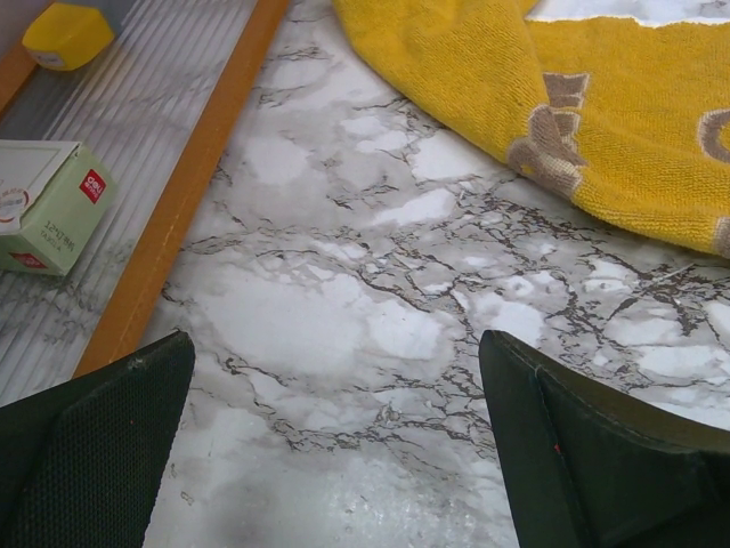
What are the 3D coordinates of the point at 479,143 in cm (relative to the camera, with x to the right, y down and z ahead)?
(5.6, -6.3, 24.1)

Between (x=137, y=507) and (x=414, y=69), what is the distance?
0.240 meters

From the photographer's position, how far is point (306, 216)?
246 millimetres

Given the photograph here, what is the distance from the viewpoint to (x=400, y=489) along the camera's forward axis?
17.4 centimetres

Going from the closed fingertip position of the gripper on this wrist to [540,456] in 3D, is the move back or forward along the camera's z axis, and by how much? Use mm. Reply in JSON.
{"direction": "back", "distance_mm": 46}

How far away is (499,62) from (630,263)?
0.110 m

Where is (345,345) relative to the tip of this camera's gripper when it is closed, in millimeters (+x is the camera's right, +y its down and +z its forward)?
(1, 9, 58)

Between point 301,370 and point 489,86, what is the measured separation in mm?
157

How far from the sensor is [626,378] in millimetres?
182

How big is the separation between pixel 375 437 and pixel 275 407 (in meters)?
0.043

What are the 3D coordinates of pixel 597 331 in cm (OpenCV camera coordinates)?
(9.0, 2.2, 19.3)

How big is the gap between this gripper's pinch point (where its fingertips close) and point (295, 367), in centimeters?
6.2

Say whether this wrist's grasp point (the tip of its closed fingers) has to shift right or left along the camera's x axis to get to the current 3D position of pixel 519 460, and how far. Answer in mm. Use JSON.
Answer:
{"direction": "right", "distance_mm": 45}

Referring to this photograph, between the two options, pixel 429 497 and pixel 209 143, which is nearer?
pixel 429 497

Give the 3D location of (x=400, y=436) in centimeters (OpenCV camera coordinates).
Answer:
(1.3, 6.1, 18.4)

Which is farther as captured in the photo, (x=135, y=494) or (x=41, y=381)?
(x=41, y=381)

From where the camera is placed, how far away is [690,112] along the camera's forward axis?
0.233 metres

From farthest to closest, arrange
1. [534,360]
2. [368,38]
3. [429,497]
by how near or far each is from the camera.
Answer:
[368,38] → [429,497] → [534,360]

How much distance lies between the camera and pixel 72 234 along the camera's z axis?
0.228 metres

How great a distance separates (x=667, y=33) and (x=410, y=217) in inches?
6.98

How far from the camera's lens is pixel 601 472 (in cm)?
7.8

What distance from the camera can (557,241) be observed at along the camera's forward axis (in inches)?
8.52

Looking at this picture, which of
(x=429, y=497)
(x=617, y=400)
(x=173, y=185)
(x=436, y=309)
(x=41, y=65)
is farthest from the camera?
(x=41, y=65)

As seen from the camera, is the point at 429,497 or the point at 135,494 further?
the point at 429,497

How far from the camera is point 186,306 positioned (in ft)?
0.753

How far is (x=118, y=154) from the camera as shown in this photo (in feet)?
0.953
